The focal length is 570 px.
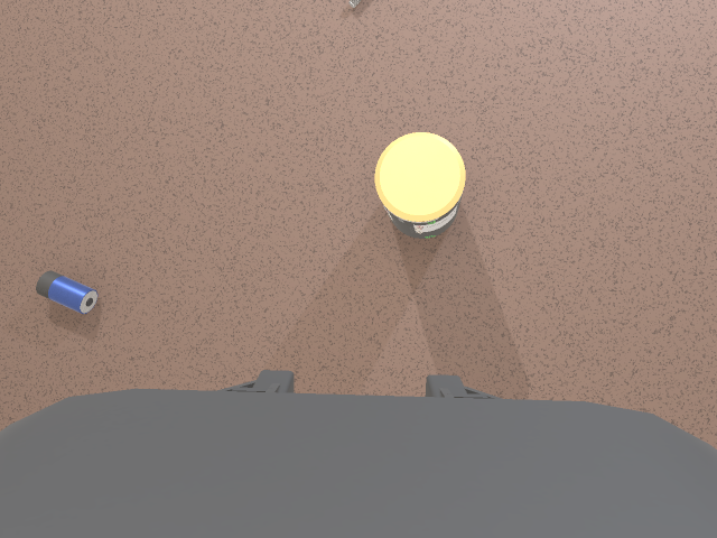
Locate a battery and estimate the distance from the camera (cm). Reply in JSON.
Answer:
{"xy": [66, 291], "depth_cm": 54.9}

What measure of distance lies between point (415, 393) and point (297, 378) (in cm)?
11.1

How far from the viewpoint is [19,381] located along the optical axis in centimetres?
57.8

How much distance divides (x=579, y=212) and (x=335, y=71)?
0.264 m

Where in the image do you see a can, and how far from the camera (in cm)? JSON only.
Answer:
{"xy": [420, 184], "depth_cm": 41.3}

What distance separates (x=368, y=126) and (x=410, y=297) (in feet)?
0.551

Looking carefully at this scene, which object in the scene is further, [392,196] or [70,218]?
[70,218]

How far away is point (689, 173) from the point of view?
19.89 inches

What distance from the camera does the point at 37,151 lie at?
589mm

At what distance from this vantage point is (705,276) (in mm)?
499

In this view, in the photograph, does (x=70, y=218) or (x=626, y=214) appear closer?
(x=626, y=214)

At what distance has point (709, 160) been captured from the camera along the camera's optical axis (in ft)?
1.652

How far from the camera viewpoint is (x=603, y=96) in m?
0.518

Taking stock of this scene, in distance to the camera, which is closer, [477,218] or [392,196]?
[392,196]

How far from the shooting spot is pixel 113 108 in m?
0.581

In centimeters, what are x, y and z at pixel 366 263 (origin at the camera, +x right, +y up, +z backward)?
(0.8, 0.5, -53.8)

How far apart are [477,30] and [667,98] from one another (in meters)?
0.180

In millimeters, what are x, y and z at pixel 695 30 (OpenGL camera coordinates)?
(301, 213, -511)

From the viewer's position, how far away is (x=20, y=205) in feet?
1.931
